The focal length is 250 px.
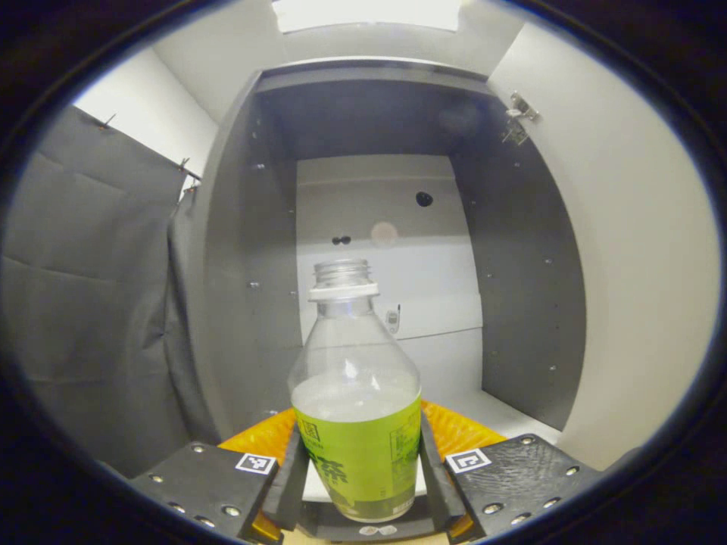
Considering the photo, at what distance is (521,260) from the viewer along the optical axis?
334 mm

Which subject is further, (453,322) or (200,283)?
(453,322)

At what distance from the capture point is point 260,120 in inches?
10.47

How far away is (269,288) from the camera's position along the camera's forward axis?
31.6 cm

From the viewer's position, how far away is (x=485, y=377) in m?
0.443

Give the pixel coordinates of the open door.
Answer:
[634, 258]

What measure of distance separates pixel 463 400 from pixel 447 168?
610 mm

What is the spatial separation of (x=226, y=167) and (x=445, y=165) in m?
0.515

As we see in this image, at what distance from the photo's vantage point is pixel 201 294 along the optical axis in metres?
0.159

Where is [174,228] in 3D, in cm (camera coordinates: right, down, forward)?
(-90.6, -24.3, 88.9)

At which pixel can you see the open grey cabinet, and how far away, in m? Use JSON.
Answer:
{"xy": [392, 250], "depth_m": 0.489}

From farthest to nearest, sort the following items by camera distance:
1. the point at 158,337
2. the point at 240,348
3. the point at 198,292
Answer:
the point at 158,337
the point at 240,348
the point at 198,292

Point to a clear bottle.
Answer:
[357,400]

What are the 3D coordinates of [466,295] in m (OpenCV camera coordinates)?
(0.221, 0.055, 0.482)

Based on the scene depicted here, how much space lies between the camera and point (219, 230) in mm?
190

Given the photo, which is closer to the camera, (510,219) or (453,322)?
(510,219)

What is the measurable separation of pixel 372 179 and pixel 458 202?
0.208 m

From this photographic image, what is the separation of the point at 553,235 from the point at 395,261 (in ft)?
1.007

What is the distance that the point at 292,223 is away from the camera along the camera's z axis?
46.4cm

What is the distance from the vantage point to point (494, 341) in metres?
0.421
